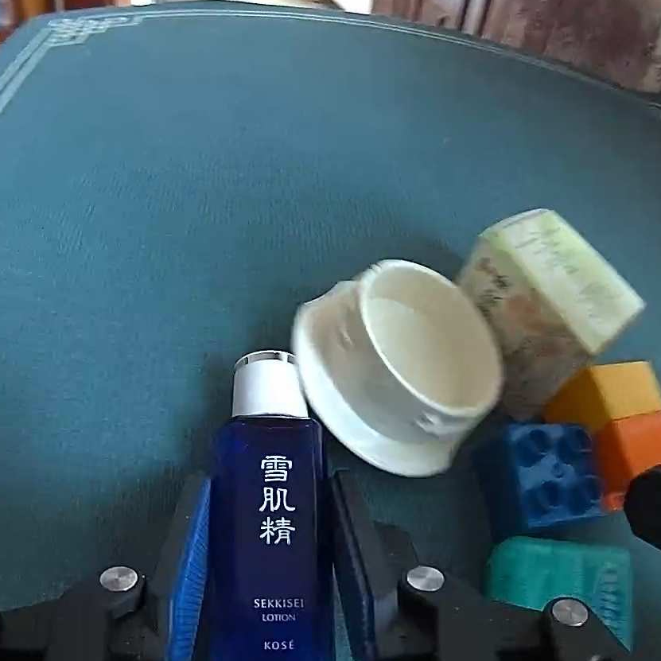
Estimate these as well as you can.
Prompt: What's the actual width across the white lid located at (266, 386) (centimeters)? Just the number.
Response: 1.7

Prompt: Let me know the depth of the blue lotion bottle located at (274, 538). Answer in centimeters. Just the number.
Response: 10.3

Prompt: What's the camera's distance to the white lid located at (266, 386) (centimeters)? Just the number.
Response: 12.2

